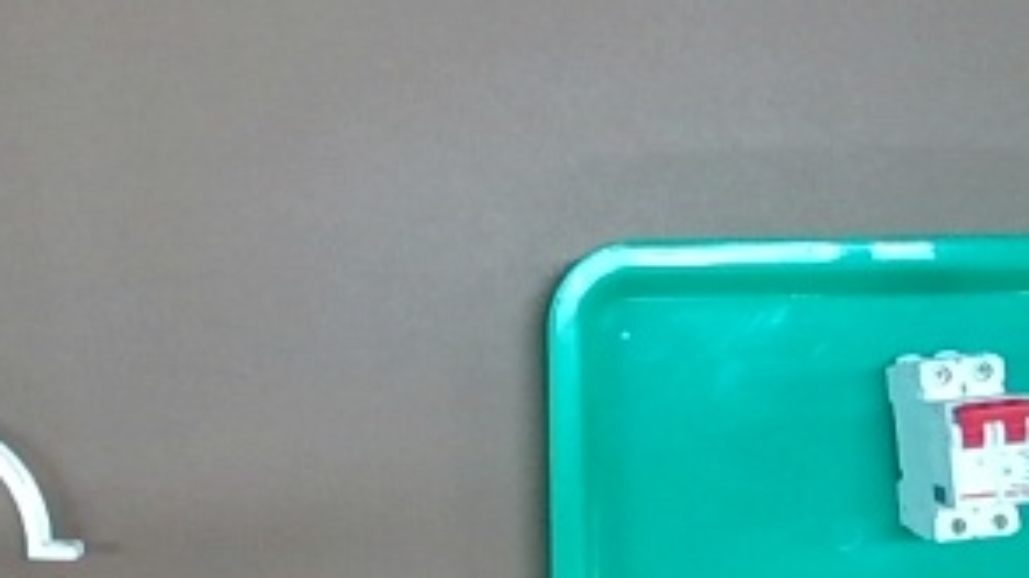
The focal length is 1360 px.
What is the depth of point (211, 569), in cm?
61.9
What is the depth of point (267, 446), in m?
0.618
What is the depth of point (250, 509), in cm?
61.8
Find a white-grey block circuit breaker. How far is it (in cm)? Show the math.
Position in the image: (967, 429)
Endpoints: (957, 350), (976, 538)
Span in pixels = √((976 − 957)² + (538 − 350)²) = 189 px
Physical span ≈ 7.9 cm
Distance from the camera = focal length × physical span ÷ span in pixels = 1360 × 7.9 ÷ 189 = 56.8 cm
